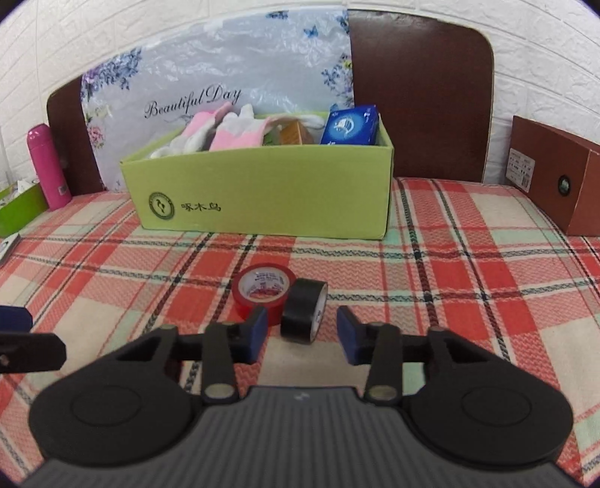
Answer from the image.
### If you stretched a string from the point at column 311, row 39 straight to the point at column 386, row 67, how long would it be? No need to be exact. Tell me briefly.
Estimated: 11 cm.

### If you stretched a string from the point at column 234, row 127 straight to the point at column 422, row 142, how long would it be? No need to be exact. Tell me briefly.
Estimated: 26 cm.

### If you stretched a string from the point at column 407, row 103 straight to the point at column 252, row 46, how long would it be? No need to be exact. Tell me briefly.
Estimated: 23 cm.

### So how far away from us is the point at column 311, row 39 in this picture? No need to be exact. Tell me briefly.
30 cm.

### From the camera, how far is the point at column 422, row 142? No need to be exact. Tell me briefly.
Estimated at 35 cm.

